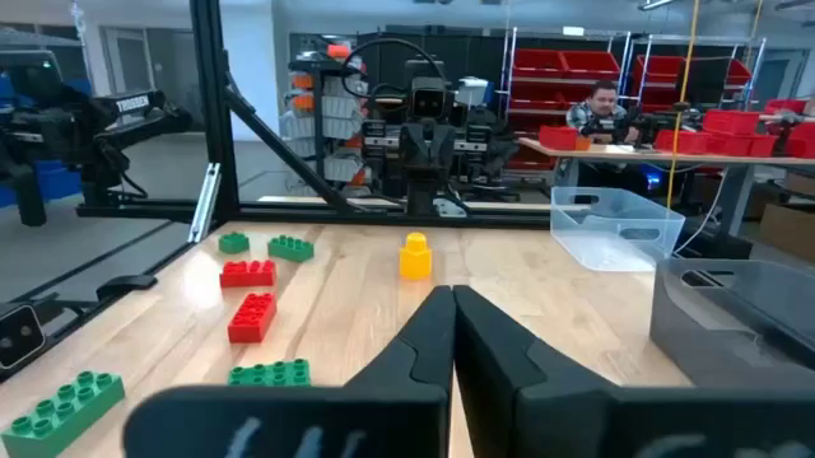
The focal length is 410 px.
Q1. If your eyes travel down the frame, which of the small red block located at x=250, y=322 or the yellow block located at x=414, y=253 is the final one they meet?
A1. The small red block.

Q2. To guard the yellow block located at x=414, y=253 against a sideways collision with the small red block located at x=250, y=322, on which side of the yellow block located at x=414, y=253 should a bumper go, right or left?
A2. Left.

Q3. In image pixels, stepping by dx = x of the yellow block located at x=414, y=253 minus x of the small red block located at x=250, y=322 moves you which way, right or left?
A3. Right.

